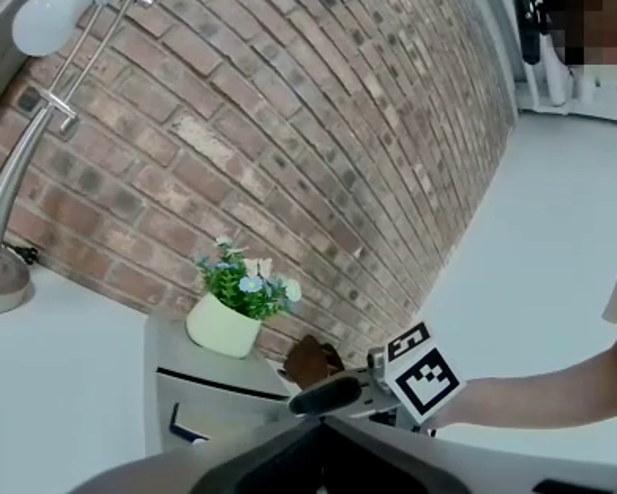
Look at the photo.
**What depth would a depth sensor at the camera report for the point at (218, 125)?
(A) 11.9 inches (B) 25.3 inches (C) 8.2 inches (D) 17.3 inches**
D

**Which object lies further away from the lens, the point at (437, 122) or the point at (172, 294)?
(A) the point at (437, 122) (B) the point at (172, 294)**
A

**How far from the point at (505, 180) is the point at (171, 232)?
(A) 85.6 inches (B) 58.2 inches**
B

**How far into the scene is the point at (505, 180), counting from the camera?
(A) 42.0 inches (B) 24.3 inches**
A

